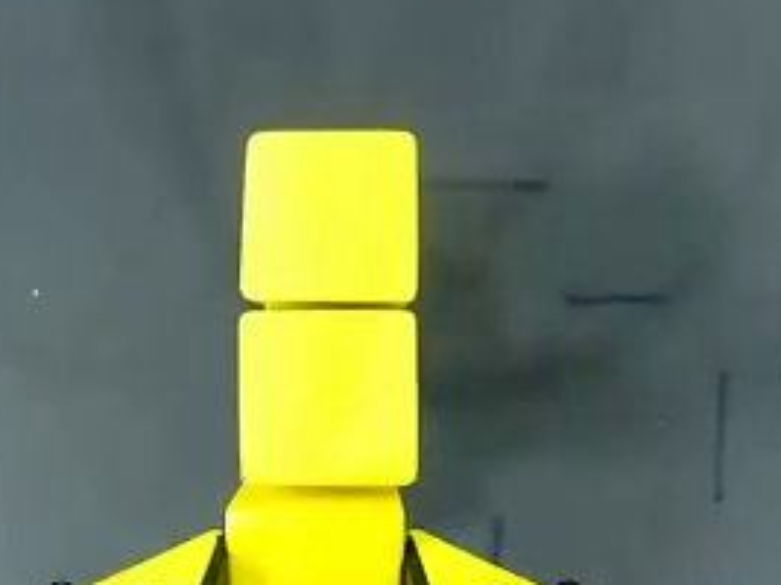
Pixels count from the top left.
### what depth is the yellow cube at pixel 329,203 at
10.6 centimetres

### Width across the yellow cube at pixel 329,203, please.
3.0 centimetres

